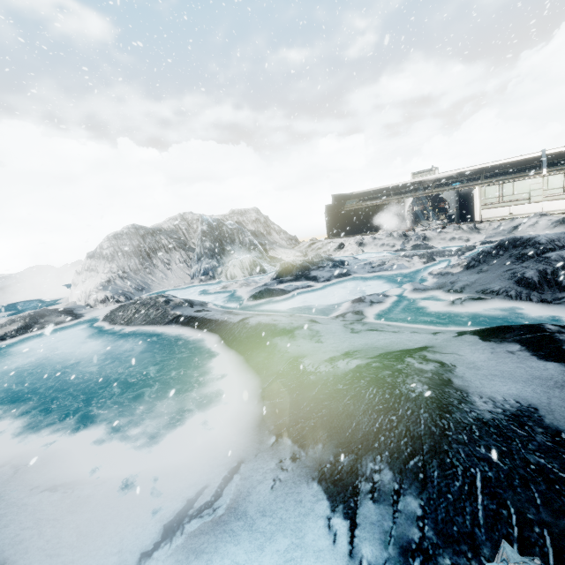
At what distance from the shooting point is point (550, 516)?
8.30 ft

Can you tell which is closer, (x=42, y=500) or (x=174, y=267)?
(x=42, y=500)

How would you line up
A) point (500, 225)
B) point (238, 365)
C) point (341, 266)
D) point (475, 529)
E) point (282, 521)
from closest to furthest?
point (475, 529), point (282, 521), point (238, 365), point (341, 266), point (500, 225)

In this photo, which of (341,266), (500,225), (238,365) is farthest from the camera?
(500,225)

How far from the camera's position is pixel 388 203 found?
27.0 metres

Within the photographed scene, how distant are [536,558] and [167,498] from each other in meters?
3.80

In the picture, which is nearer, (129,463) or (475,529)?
(475,529)

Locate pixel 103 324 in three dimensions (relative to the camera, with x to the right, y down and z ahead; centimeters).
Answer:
(-829, 194, 1309)

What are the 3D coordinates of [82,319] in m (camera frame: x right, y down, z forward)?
(-10.47, 1.92, 14.80)

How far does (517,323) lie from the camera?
7324 mm

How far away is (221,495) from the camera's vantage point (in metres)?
3.51

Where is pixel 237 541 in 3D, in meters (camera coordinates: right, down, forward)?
(-0.47, 2.67, 2.91)

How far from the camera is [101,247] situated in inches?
830

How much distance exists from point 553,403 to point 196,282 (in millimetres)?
19888

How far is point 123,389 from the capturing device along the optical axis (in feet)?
23.5

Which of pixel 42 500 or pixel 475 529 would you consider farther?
pixel 42 500

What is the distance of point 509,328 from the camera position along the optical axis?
5523 mm

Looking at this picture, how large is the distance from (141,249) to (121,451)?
20.5 metres

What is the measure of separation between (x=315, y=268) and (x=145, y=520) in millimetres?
13965

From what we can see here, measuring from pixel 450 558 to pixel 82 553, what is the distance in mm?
3790

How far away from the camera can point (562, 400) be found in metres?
3.56

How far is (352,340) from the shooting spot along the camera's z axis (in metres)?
6.57

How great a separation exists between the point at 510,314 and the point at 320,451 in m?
7.15
